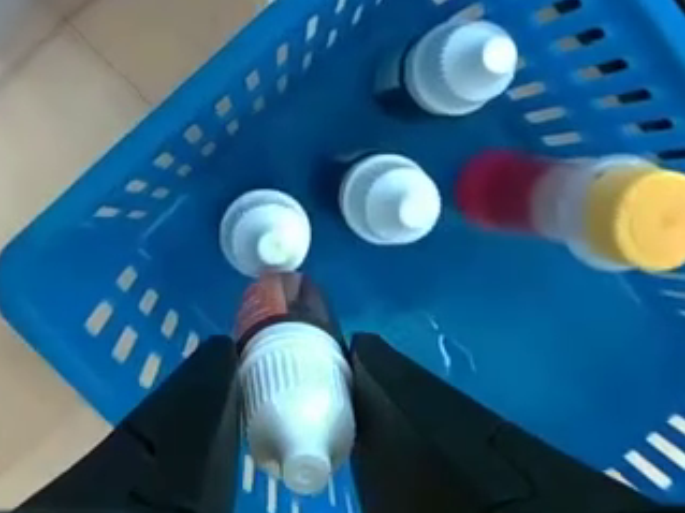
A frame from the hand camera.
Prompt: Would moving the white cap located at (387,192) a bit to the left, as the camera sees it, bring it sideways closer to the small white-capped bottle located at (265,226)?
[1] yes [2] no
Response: [1]

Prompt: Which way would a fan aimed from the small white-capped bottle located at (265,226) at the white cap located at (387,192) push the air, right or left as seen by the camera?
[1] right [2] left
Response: [1]

